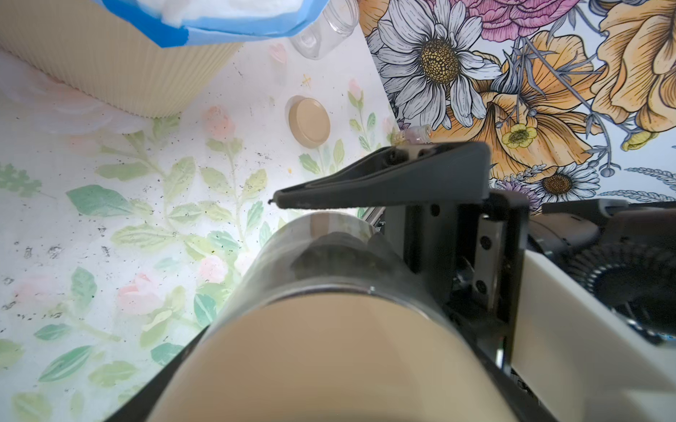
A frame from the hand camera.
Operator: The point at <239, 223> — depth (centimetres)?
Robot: 34.9 cm
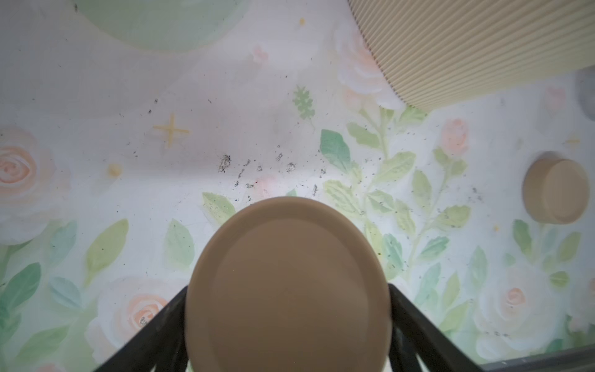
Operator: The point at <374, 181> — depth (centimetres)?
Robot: 24.2 cm
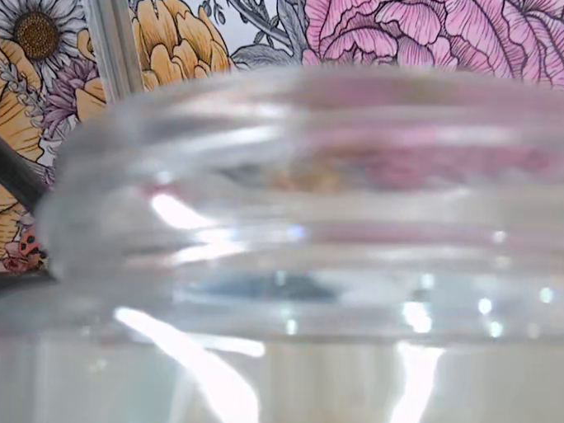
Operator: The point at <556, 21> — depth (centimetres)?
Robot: 39.5 cm
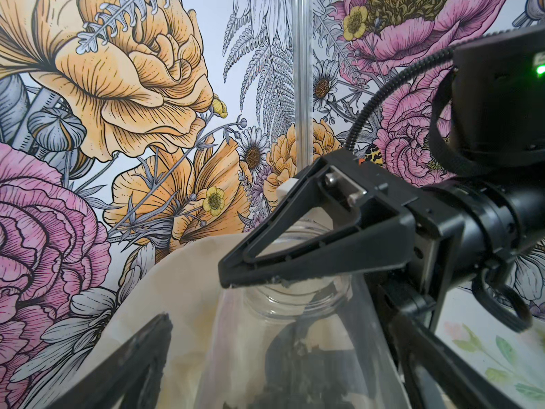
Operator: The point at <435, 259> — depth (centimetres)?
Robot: 10.8 cm
